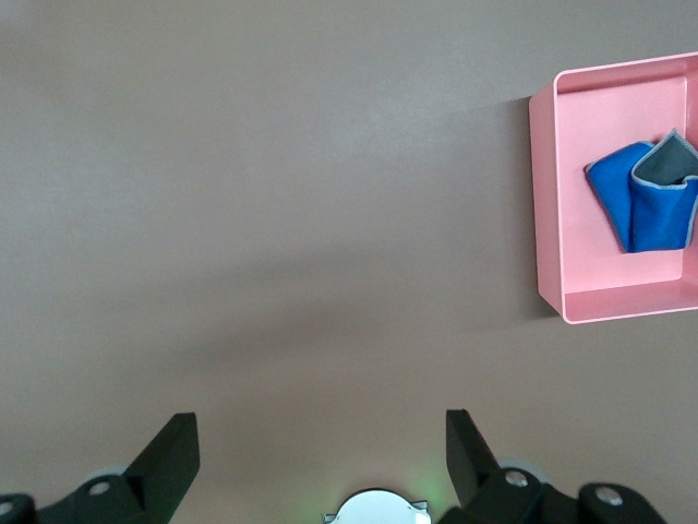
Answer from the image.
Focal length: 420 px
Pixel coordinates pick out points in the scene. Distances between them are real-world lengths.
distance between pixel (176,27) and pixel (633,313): 0.742m
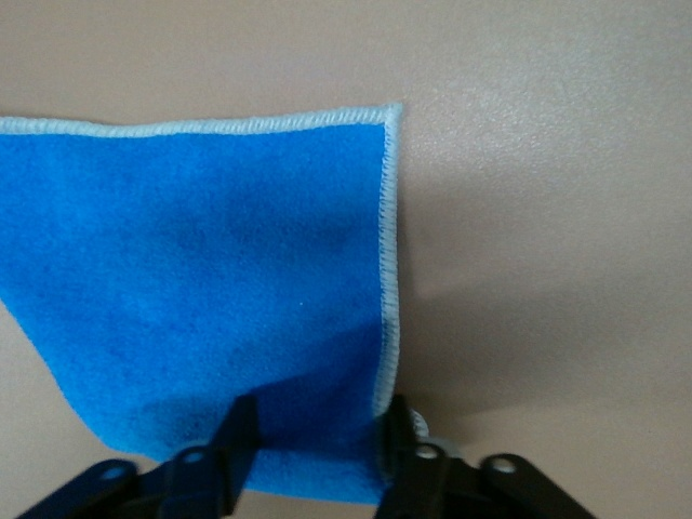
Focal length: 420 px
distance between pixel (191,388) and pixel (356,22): 0.136m
